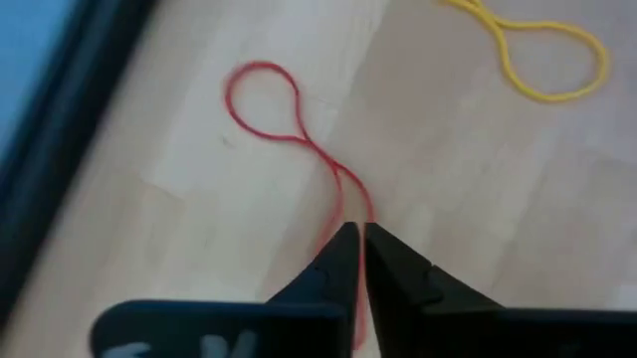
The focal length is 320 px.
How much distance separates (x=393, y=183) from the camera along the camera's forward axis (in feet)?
0.453

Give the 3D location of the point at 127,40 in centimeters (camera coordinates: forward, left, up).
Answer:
(14.2, 8.6, 6.3)

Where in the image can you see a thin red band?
(289,134)

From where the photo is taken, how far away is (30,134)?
133mm

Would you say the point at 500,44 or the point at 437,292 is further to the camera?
the point at 500,44

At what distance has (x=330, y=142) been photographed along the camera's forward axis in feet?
0.457

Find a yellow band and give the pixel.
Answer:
(538,55)

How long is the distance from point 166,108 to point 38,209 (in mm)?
70

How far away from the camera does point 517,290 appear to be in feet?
0.444

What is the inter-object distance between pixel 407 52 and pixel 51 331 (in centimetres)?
19.9

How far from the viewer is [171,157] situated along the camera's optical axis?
141 mm

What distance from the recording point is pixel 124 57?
142 mm

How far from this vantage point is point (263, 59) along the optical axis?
141 mm

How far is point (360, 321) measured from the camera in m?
0.137

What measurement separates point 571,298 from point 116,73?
22.0 cm

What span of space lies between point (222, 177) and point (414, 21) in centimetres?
10.8

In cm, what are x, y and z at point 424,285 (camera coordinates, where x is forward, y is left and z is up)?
(6.4, -2.1, -2.1)

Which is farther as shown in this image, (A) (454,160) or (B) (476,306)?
(A) (454,160)
